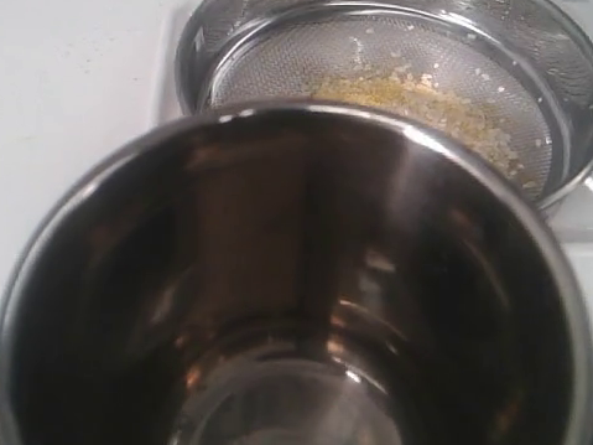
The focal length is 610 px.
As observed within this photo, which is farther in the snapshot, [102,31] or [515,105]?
[102,31]

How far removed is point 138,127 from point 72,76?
0.064m

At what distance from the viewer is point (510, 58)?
1.186 ft

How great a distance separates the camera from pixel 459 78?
0.360 m

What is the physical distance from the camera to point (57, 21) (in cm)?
39.8

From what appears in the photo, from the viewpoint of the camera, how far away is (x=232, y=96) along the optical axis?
0.354 meters

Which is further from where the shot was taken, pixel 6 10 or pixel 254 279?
pixel 6 10

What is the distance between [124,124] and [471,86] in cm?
20.4

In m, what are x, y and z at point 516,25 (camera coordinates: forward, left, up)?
(0.352, -0.128, 0.115)

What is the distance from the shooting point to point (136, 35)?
0.392 metres

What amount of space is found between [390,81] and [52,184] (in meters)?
0.199

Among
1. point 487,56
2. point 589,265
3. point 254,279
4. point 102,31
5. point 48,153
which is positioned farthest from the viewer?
point 102,31

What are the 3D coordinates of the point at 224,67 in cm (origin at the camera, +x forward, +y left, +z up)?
(36.1, 4.3, 9.3)

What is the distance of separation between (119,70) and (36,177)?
9.0cm

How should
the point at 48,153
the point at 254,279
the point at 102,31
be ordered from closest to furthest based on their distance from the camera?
the point at 254,279 < the point at 48,153 < the point at 102,31

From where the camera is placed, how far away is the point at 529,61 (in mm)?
353

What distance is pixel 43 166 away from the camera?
0.331 m

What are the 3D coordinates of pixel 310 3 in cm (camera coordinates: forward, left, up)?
(38.2, -0.9, 14.1)

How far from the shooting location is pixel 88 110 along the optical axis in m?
0.354

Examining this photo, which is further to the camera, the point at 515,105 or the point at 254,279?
the point at 515,105

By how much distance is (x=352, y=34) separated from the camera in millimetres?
381

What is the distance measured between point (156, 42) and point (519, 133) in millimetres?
230

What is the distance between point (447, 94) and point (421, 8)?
7.4 cm
